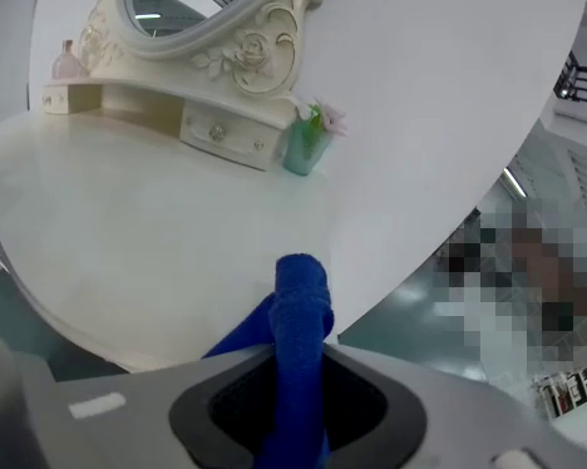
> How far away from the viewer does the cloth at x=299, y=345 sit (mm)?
79 millimetres or so.
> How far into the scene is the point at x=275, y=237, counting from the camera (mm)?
Estimated at 223 millimetres.
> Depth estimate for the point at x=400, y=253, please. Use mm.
527 millimetres from the camera.
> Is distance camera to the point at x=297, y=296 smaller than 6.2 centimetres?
No.
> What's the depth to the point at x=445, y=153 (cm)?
35.1 centimetres from the camera.
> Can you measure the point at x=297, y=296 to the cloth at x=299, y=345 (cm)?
Somewhere around 2.4 centimetres.
